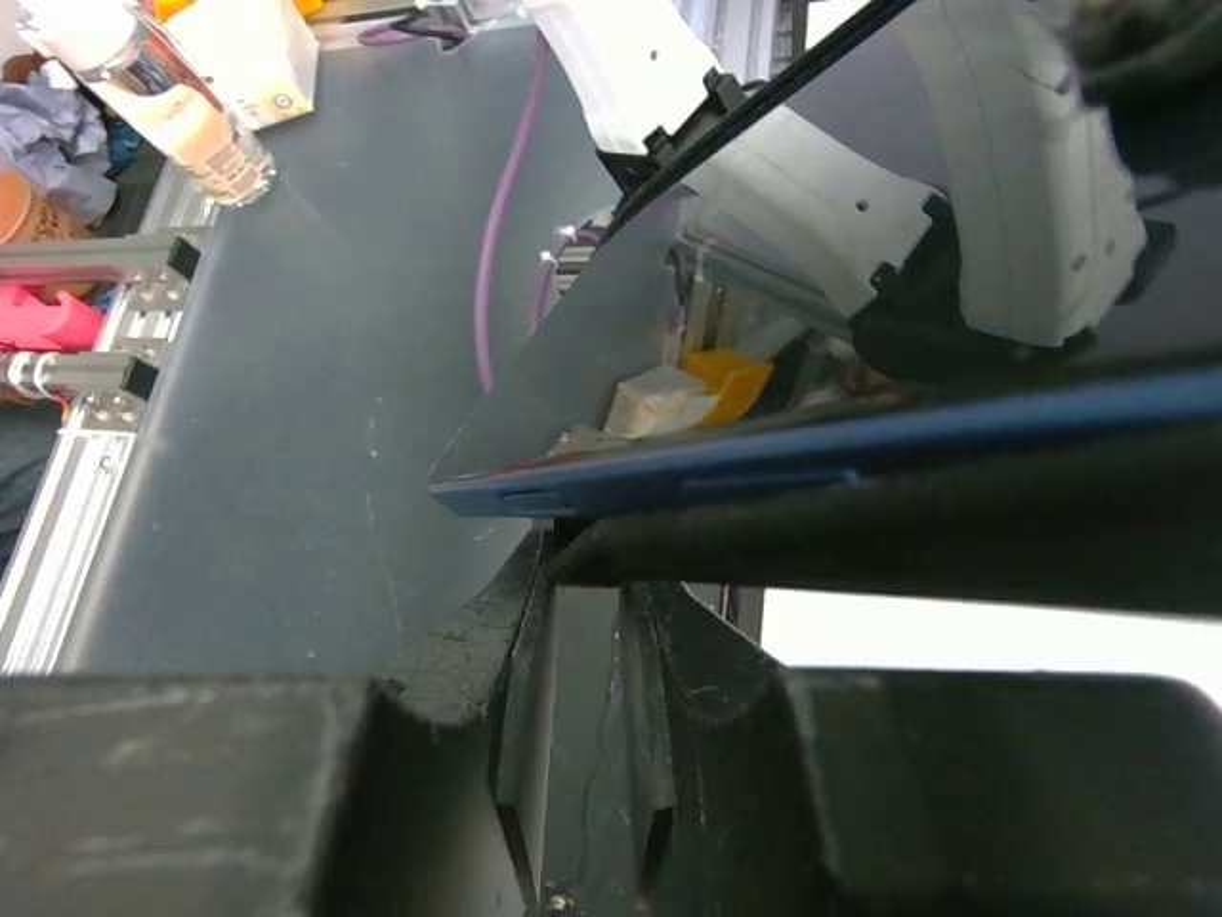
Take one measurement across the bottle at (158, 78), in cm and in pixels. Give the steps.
Real size ≈ 6.9 cm
Edges: (124, 120), (179, 54)
Size in pixels = √((179 − 124)² + (120 − 54)²) = 86 px
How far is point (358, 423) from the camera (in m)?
0.57
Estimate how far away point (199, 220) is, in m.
0.70
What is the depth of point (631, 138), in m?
0.40
